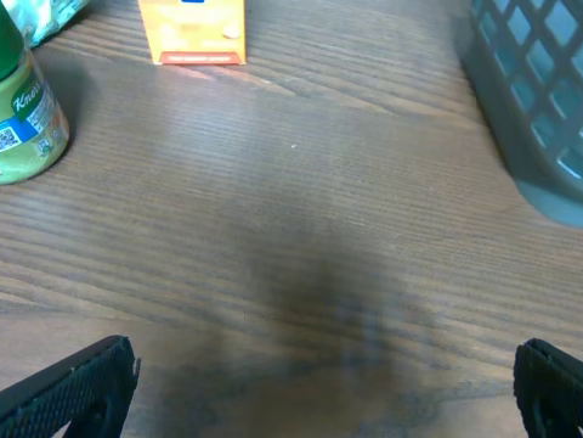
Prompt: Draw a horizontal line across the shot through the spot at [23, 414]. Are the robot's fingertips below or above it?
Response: In the shot, the robot's fingertips are above the spot at [23, 414].

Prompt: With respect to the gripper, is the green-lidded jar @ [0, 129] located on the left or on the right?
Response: From what I can see, left.

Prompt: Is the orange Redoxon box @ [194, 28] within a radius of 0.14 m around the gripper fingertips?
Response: No.

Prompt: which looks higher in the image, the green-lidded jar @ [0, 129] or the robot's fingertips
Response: The green-lidded jar @ [0, 129] is higher in the image.

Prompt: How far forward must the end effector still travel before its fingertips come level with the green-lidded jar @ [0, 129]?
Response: 12.0 cm forward.

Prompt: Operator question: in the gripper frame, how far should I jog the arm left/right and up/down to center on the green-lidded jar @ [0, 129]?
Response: Aligning the claw with the green-lidded jar @ [0, 129] in gripper coordinates takes 15.8 cm left and 2.8 cm up.

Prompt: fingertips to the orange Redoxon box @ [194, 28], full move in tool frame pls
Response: Shift 8.9 cm left, 7.1 cm up and 22.9 cm forward.

